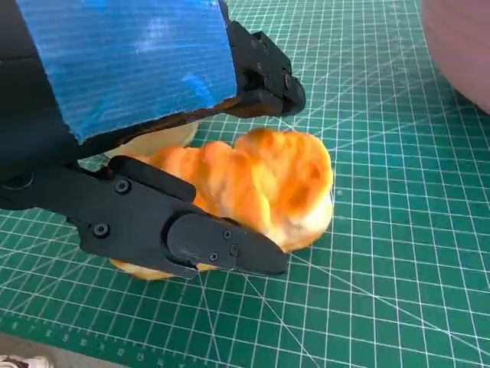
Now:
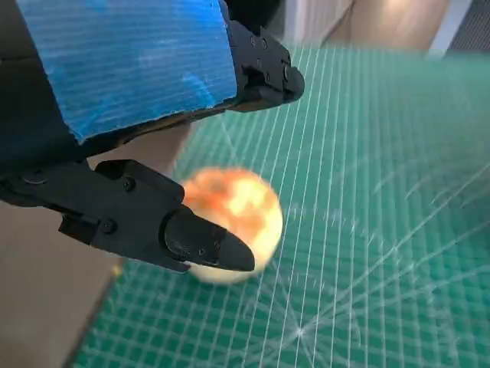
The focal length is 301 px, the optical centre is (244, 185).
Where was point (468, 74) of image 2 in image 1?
out of view
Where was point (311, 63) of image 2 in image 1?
out of view
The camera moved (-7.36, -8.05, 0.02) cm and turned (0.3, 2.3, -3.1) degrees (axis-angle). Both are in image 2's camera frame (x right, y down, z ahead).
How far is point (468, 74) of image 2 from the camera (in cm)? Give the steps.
Match in image 1: out of view, so can't triangulate
Estimated depth ≈ 32.3 cm
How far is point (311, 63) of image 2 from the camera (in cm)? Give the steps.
Match in image 1: out of view, so can't triangulate
Estimated depth ≈ 34.5 cm
